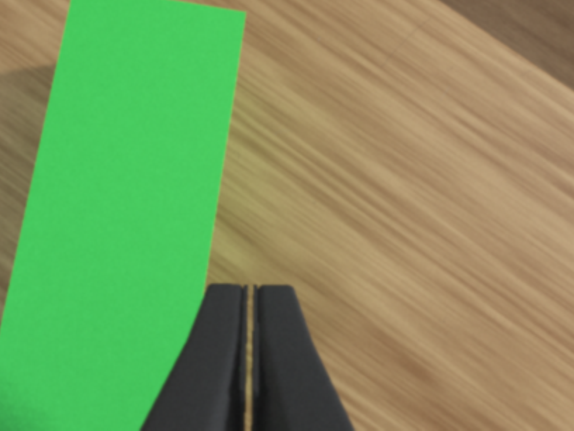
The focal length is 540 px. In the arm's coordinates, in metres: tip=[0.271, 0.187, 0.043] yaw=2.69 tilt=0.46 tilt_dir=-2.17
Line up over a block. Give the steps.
Block: at (116, 213)
Going straight down, the gripper lands at: (232, 301)
Error right in the picture ≈ -0.037 m
Error up in the picture ≈ 0.028 m
Picture right, in the arm's axes = (cos(yaw), sin(yaw)) = (cos(2.69), sin(2.69)) = (-0.900, 0.436)
Picture up, in the arm's axes = (-sin(yaw), cos(yaw)) = (-0.436, -0.900)
Move = error right · picture right + error up · picture up = -0.037 · (-0.900, 0.436) + 0.028 · (-0.436, -0.900) = (0.021, -0.041) m
Goal = tip + move = (0.271, 0.187) + (0.021, -0.041) = (0.292, 0.146) m
Length of the move = √(0.021² + (-0.041)²) = 0.046 m
Already lined up (within 0.02 m)? 0.046 ≥ 0.02, so no
